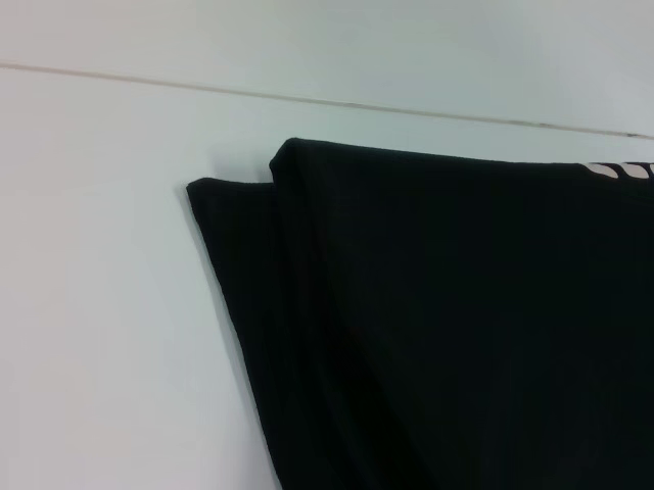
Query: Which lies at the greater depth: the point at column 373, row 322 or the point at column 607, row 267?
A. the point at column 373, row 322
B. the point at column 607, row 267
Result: B.
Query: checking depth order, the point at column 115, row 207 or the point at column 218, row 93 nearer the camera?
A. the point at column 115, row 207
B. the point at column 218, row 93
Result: A.
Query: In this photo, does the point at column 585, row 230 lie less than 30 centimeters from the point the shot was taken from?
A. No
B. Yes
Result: A.
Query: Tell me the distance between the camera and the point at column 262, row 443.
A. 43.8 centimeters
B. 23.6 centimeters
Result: B.
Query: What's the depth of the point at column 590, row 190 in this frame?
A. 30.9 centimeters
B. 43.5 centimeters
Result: B.
